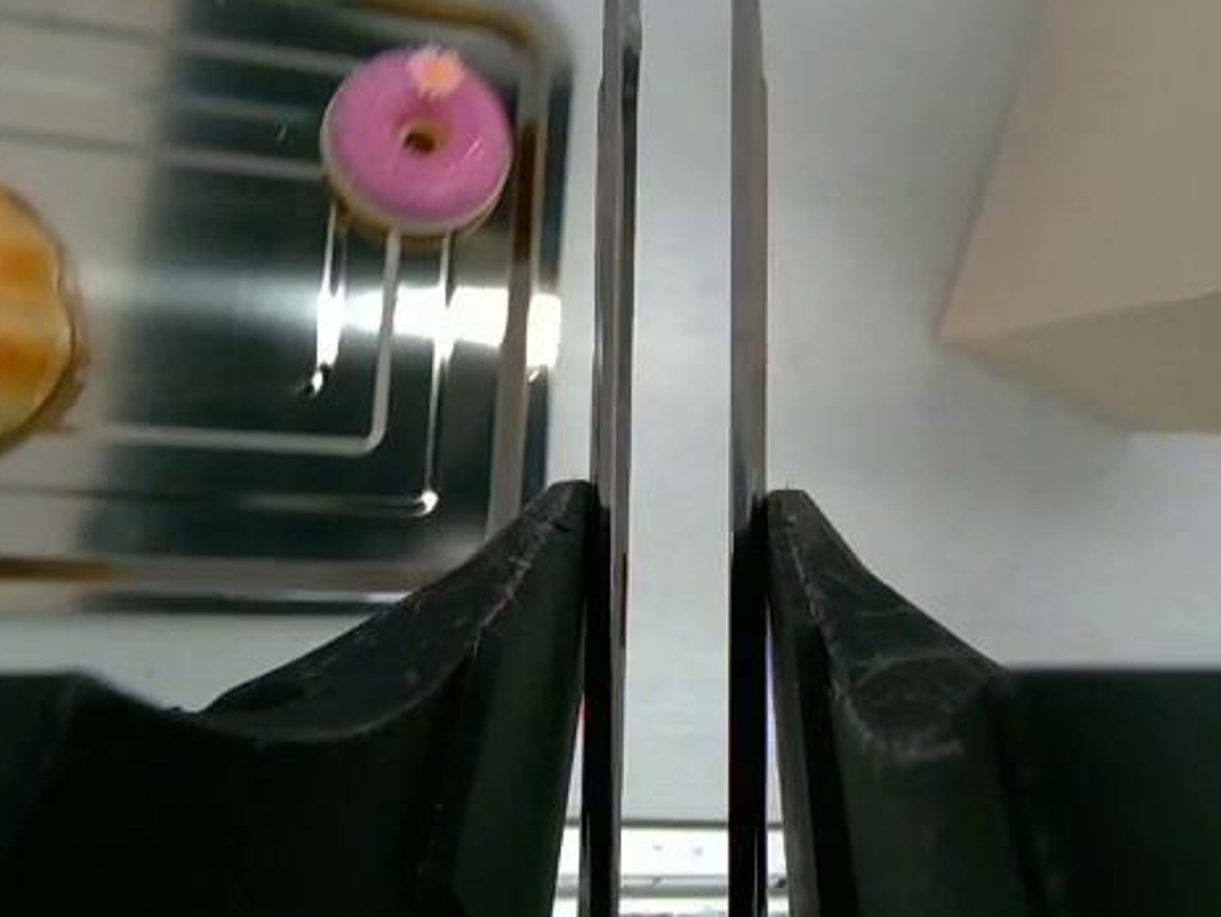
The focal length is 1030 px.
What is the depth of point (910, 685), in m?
0.08
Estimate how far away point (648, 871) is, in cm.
42.8
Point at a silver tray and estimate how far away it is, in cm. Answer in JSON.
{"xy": [302, 425], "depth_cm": 39.8}
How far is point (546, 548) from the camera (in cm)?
11.6
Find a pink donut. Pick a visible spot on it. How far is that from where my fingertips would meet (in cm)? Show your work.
Where the fingertips would meet: pixel (679, 511), depth ≈ 14.9 cm
Pink donut: pixel (412, 124), depth ≈ 38.7 cm
Ahead = object depth − fingertip depth = 38.7 − 14.9 = 23.8 cm
Right of the fingertips ≈ -10.9 cm
Down from the fingertips ≈ -11.9 cm
Distance = √(ahead² + right² + down²) = √(23.8² + (-10.9)² + (-11.9)²) = 28.8 cm
